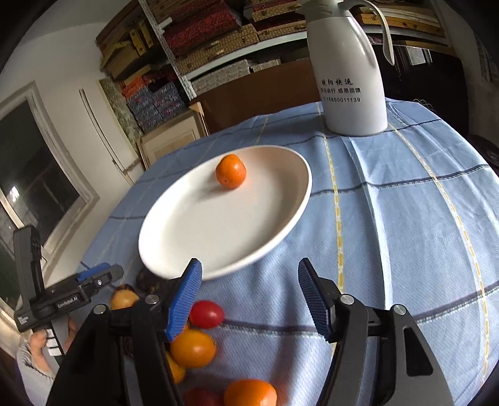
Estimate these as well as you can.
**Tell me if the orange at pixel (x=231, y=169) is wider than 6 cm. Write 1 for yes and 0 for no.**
0

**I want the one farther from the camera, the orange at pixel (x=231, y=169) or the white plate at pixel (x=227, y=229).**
orange

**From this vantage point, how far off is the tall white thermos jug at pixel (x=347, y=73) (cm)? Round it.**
23

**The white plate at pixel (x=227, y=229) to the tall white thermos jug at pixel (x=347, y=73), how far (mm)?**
319

